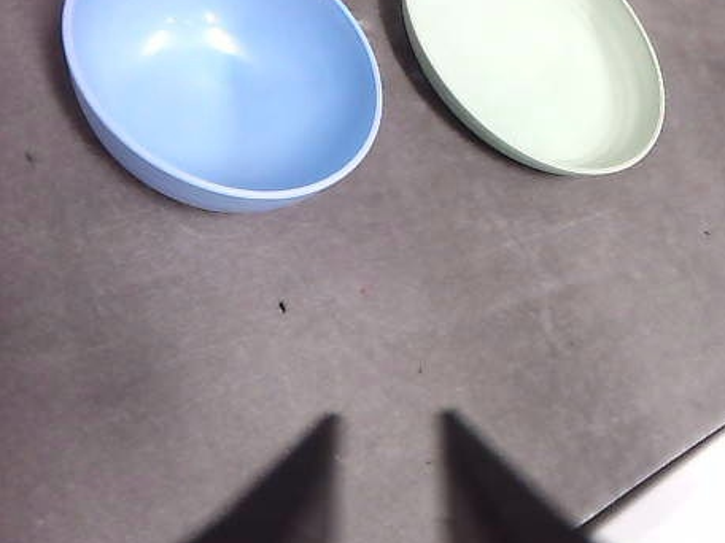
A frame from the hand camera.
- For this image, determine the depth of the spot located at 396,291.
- The picture puts the spot located at 396,291 at a depth of 14.3 in.
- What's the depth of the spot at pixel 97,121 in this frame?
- The spot at pixel 97,121 lies at roughly 11.0 in from the camera.
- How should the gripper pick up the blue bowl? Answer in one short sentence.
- Place one finger inside and one outside the rim, then close gently and lift it level.
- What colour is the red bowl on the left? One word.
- Blue
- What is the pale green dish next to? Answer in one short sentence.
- It is next to the blue bowl, on the grey surface.
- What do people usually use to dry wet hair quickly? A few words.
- A hair dryer
